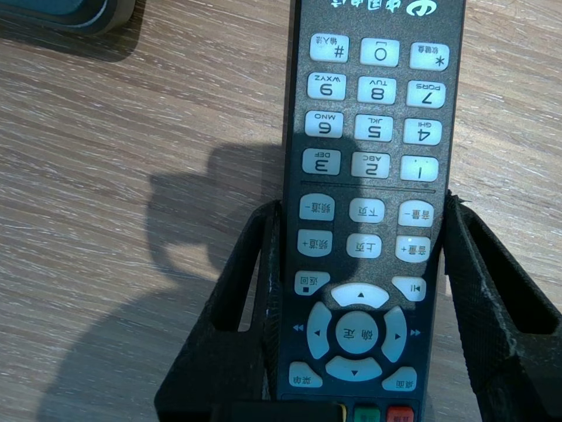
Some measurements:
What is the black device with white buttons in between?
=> The two gripper jaws
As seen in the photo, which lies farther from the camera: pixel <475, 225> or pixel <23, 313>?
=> pixel <23, 313>
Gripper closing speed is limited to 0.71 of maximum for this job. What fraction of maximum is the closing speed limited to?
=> The closing speed is limited to 0.71 of maximum.
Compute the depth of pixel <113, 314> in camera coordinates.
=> around 13.7 centimeters
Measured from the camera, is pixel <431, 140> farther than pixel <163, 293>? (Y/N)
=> N
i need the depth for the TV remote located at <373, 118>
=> around 10.6 centimeters
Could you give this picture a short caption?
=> Gripper holding an upside-down remote
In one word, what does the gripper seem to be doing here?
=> Grasping
